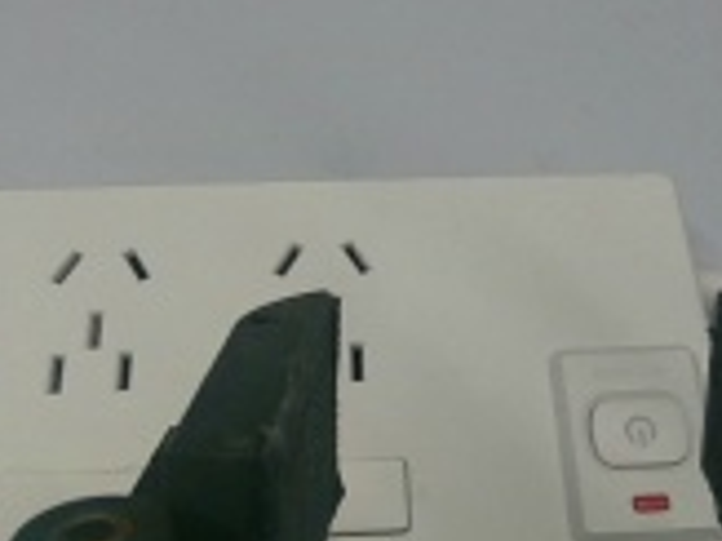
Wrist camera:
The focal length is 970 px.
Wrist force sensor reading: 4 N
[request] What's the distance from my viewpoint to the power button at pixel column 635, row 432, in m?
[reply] 0.176 metres
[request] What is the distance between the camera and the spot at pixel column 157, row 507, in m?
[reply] 0.077 metres
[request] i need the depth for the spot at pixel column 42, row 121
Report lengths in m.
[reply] 0.250 metres
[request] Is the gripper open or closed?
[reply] Open
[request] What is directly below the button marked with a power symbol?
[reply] A small red rectangle is directly below the button with the power symbol.
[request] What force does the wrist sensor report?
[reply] The wrist sensor reports a force of 4 N.
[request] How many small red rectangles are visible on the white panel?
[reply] One
